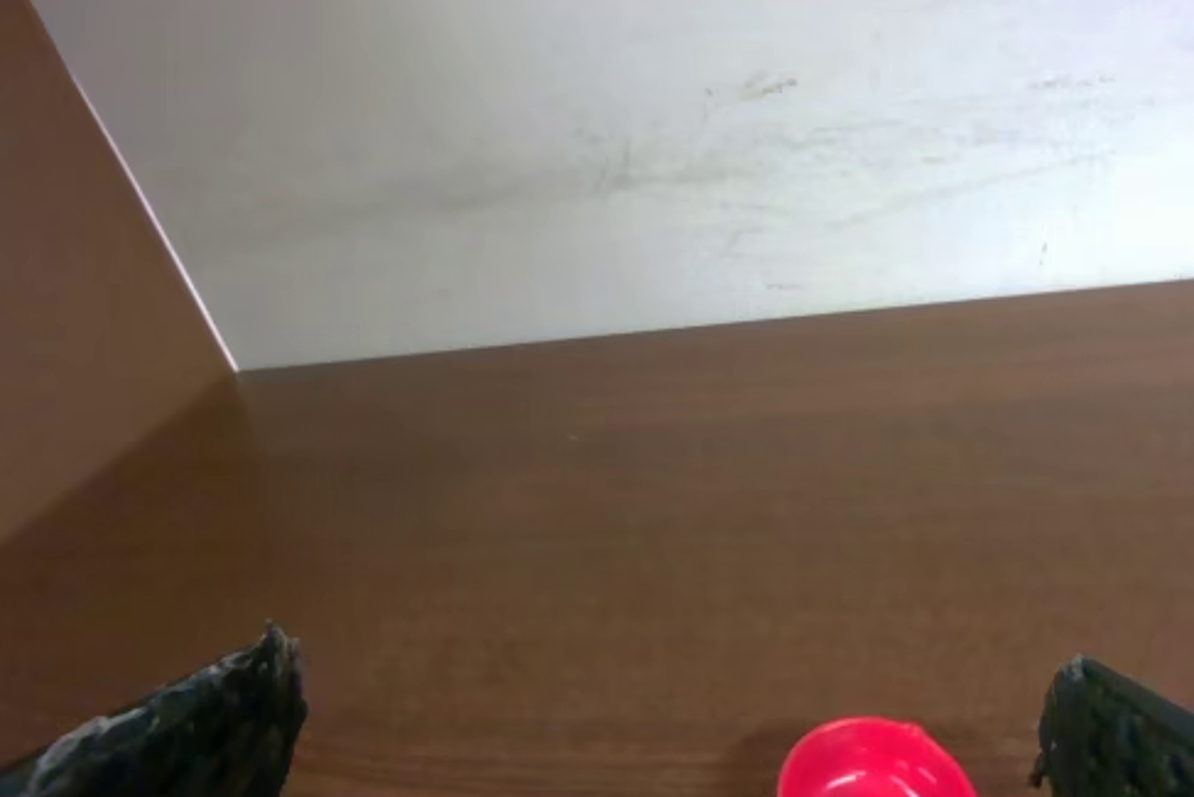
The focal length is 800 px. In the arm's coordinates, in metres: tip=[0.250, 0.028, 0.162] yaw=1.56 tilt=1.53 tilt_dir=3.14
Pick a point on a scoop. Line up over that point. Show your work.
Scoop: at (876, 795)
Spot straight below the gripper: below the picture
Error right in the picture: about 0.033 m
Error up in the picture: about 0.100 m
Picture right, in the arm's axes = (cos(yaw), sin(yaw)) = (cos(1.56), sin(1.56)) = (0.011, 1.000)
Picture up, in the arm's axes = (-sin(yaw), cos(yaw)) = (-1.000, 0.011)
Move = error right * picture right + error up * picture up = 0.033 * (0.011, 1.000) + 0.100 * (-1.000, 0.011) = (-0.100, 0.034) m
New position = tip + move = (0.250, 0.028) + (-0.100, 0.034) = (0.150, 0.062) m
Length of the move = sqrt((-0.100)^2 + 0.034^2) = 0.106 m
Lined up already (within 0.02 m)? 0.106 >= 0.02, so no
